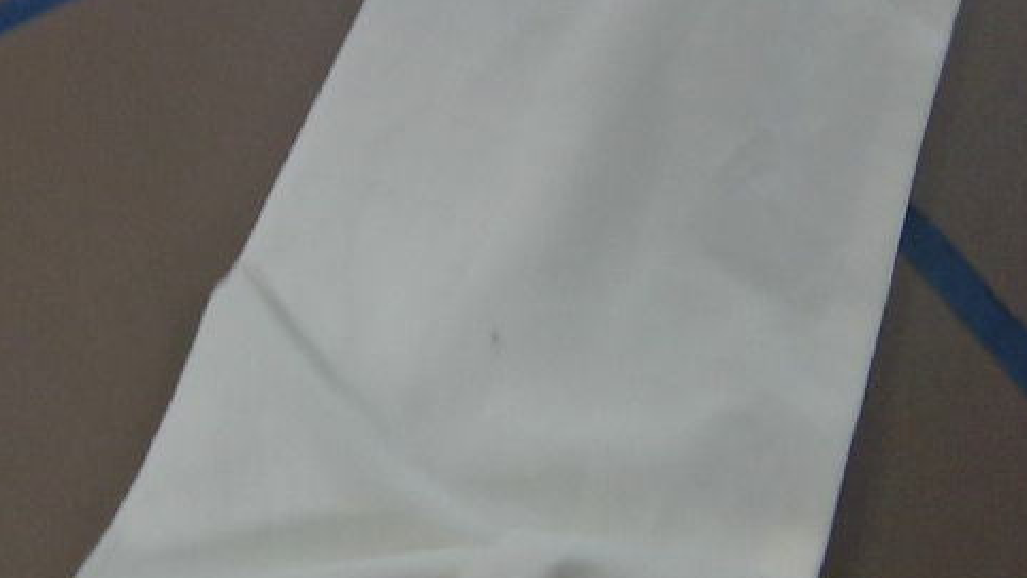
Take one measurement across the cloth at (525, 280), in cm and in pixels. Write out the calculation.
True size ≈ 13.0 cm
Edge pixels: (288, 162), (847, 442)
Size in the image = √((847 − 288)² + (442 − 162)²) = 625 px
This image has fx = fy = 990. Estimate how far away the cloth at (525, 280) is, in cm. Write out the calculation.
Depth = focal length × true size ÷ size in the image = 990 × 13.0 ÷ 625 = 20.6 cm
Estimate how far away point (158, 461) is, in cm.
19.7
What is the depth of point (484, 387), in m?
0.197
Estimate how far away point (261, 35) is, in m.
0.239
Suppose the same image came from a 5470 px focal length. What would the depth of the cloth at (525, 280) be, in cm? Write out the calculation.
Depth = focal length × true size ÷ size in the image = 5470 × 13.0 ÷ 625 = 113.8 cm
